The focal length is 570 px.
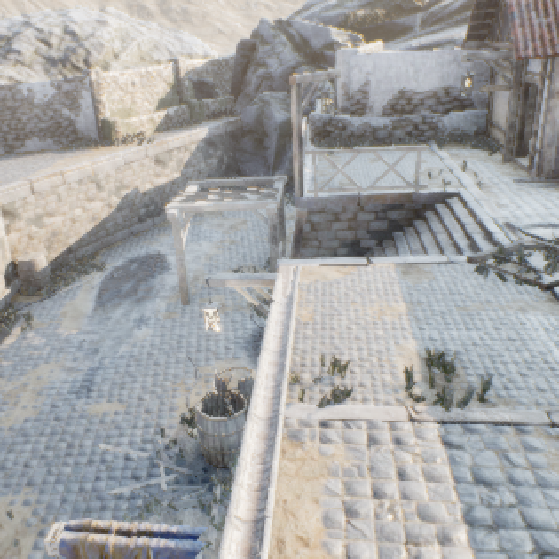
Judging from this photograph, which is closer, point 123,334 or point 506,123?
point 123,334

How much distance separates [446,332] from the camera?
27.0ft

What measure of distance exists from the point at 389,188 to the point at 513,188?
292 cm

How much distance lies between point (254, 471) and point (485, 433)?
2.45m

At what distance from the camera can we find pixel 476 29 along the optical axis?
61.2ft

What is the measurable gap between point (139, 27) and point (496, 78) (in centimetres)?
2733

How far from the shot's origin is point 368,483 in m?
5.52

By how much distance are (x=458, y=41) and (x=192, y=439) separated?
2379 centimetres

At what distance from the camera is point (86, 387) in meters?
13.0

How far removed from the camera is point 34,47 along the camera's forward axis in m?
31.5

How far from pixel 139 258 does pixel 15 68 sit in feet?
54.5

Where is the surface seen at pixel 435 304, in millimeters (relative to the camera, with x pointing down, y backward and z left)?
(394, -9064, -2346)

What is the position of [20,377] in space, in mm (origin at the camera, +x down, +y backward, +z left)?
(2456, -13569, 6542)

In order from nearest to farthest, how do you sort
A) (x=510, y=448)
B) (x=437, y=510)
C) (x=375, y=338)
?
(x=437, y=510) → (x=510, y=448) → (x=375, y=338)

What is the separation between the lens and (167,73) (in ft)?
95.1

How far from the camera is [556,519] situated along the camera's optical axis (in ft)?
16.8

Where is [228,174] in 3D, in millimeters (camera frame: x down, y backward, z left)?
(-5372, -29275, 2795)

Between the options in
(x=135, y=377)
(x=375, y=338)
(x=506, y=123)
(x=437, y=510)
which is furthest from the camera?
(x=506, y=123)

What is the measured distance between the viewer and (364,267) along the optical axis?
10.6 meters

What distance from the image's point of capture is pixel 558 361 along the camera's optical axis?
24.5 ft

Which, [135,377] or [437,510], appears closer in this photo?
[437,510]

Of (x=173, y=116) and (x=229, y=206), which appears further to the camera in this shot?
(x=173, y=116)

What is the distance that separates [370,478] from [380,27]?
32.7 metres
